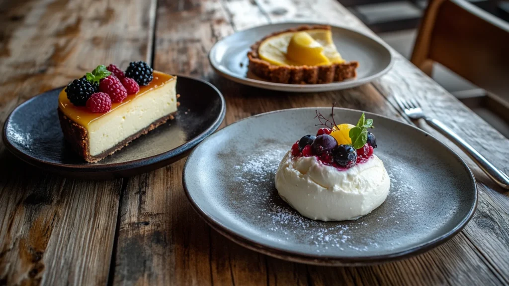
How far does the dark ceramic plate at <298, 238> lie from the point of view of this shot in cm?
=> It's about 45.7 cm away.
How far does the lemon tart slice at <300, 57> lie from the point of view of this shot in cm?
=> It's about 69.4 cm away.
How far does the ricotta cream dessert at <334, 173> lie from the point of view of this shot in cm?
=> It's about 47.6 cm away.
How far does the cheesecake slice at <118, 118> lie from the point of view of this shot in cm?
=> It's about 59.4 cm away.
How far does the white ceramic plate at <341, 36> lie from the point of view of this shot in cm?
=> It's about 80.1 cm away.
